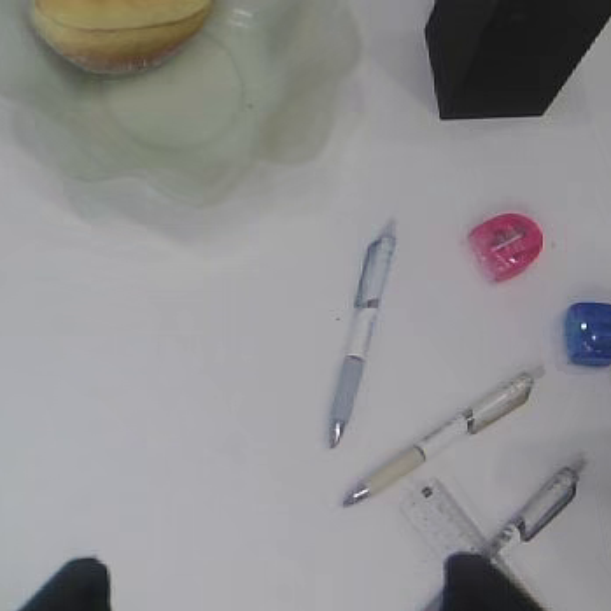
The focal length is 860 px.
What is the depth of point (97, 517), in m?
0.472
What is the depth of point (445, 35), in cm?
54.3
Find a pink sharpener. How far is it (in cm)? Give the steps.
Location: (506, 244)
Opposite edges: (478, 259), (539, 229)
Span in the image = sqrt((539 - 478)^2 + (259 - 229)^2) = 68 px
Real span ≈ 4.0 cm
Depth = focal length * real span / span in the image = 860 * 4.0 / 68 = 50.6 cm
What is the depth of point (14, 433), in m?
0.481
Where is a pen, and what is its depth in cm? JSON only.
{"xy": [377, 261], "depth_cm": 52.1}
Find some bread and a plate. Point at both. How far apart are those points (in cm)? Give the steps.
Bread: at (109, 35), depth ≈ 49.5 cm
Plate: at (245, 97), depth ≈ 55.0 cm
Offset across the image ≈ 7.9 cm
Depth offset = 55.0 - 49.5 = 5.5 cm
Straight-line distance = sqrt(offset across the image^2 + depth offset^2) = sqrt(7.9^2 + 5.5^2) = 9.6 cm
